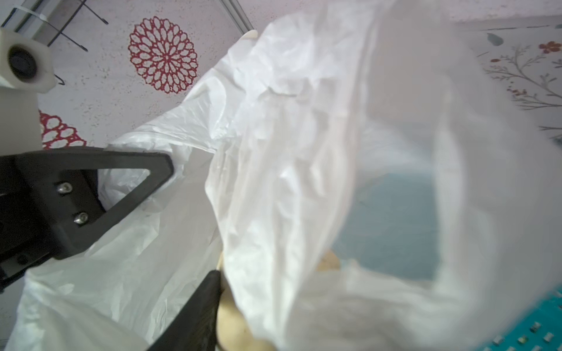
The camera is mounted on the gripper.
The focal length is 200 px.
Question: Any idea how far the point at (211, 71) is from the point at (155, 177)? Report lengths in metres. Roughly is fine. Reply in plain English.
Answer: Straight-line distance, the point at (211, 71) to the point at (155, 177): 0.09 m.

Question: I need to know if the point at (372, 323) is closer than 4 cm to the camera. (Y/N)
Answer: N

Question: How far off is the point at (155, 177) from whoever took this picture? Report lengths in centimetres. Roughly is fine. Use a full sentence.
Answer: In this image, the depth of the point at (155, 177) is roughly 14 cm.

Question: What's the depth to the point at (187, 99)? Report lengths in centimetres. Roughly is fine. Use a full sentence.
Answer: Looking through the camera, the point at (187, 99) is about 16 cm away.

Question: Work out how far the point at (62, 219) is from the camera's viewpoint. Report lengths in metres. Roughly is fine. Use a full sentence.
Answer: Along the camera's viewing axis, the point at (62, 219) is 0.12 m out.

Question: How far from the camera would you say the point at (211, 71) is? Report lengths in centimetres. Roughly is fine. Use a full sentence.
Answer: Relative to the camera, the point at (211, 71) sits at a depth of 16 cm.

